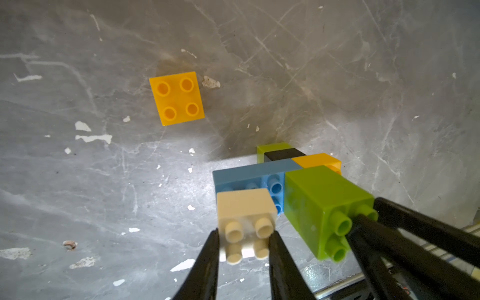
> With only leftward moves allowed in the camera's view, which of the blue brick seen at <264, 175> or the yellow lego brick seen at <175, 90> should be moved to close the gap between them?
The blue brick.
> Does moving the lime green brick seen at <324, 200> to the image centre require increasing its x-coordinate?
No.
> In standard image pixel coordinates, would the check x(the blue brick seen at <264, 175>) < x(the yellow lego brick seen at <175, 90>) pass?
No.
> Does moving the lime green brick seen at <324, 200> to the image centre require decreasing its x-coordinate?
Yes.
